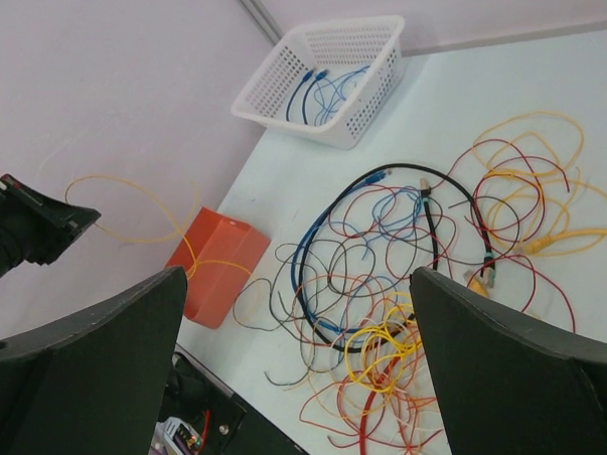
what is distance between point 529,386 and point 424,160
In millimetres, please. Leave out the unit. 585
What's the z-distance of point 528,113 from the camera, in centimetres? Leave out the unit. 55.7
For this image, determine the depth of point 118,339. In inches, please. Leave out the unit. 3.7
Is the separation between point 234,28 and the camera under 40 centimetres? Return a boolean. false
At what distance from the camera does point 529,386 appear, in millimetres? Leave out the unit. 73
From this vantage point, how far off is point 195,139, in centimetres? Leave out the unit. 88.2
